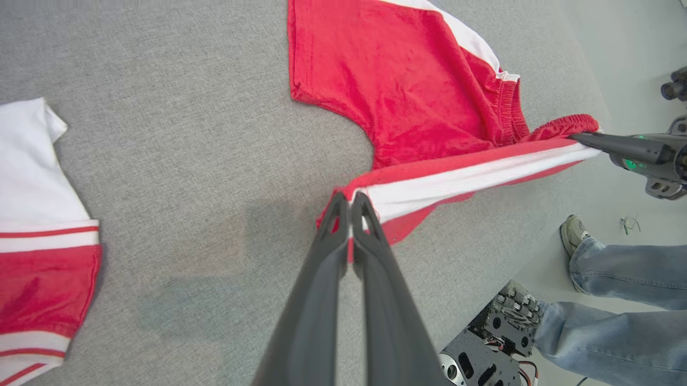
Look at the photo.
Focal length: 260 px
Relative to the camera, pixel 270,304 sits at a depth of 21.6 centimeters.
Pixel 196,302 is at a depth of 19.6 centimeters.
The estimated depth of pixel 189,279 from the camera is 19.6 centimeters.
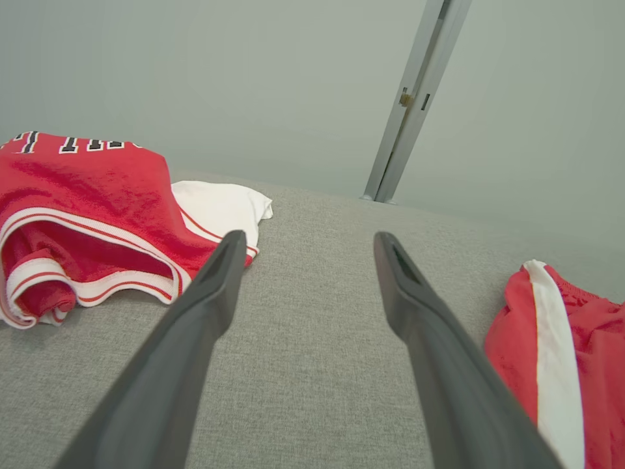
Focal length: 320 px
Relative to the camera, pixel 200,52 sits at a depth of 61.3 centimeters.
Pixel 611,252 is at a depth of 53.9 centimeters.
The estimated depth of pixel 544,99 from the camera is 68.4 centimeters.
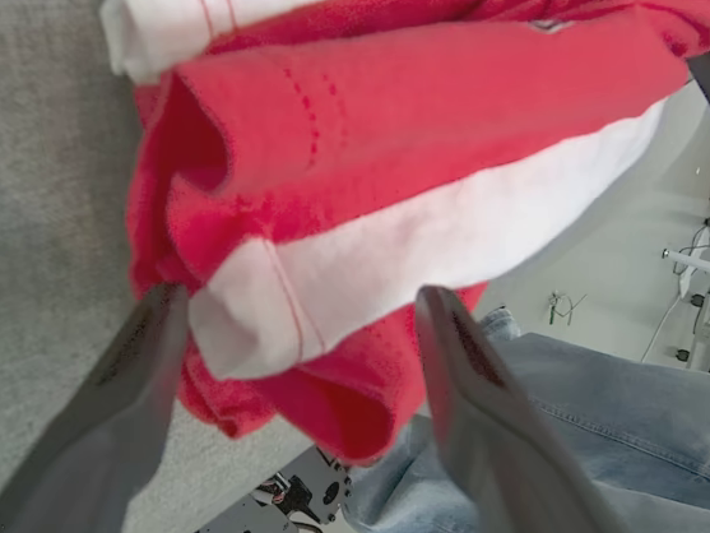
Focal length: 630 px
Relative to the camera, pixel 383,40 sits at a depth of 10.2 centimeters.
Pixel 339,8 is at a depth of 12.1 centimeters.
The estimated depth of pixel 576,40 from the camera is 13.8 centimeters.
